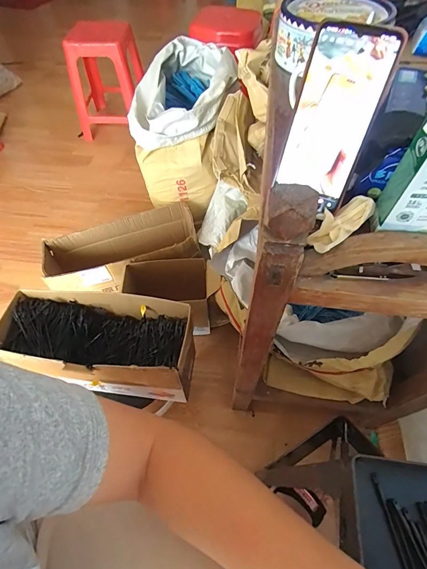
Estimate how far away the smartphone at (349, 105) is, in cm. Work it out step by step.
Edge pixels: (394, 26), (318, 213)
Physical size parallel to the image plane ≈ 20.2 cm
Size in pixels = √((394 - 318)² + (213 - 26)²) = 202 px
Focal length ≈ 310 px
Distance = focal length · physical size / size in pixels = 310 · 20.2 / 202 = 31.0 cm
